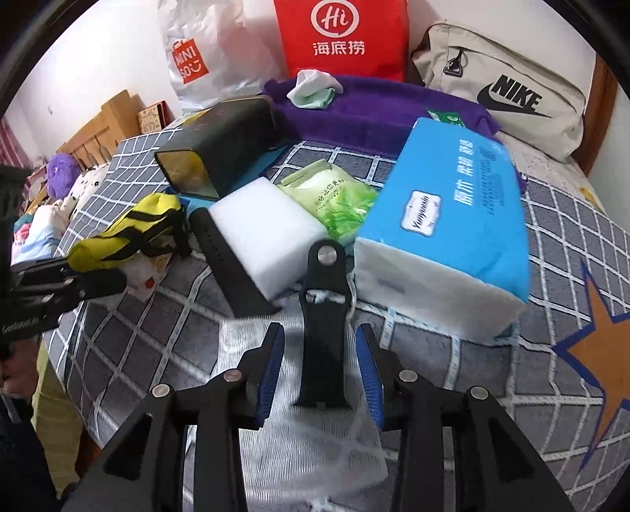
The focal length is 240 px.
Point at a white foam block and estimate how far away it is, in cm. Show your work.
Location: (267, 230)
Endpoints: (236, 256), (303, 208)
Apparent size = √((303 − 236)² + (256 − 208)²) = 82 px
Real size ≈ 4.9 cm
Distance = focal length × real size ÷ apparent size = 240 × 4.9 ÷ 82 = 14.3 cm
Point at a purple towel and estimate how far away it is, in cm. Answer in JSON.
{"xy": [390, 114], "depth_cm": 27.8}
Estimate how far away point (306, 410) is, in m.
0.113
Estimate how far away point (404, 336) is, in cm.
12.6
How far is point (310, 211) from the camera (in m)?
0.159
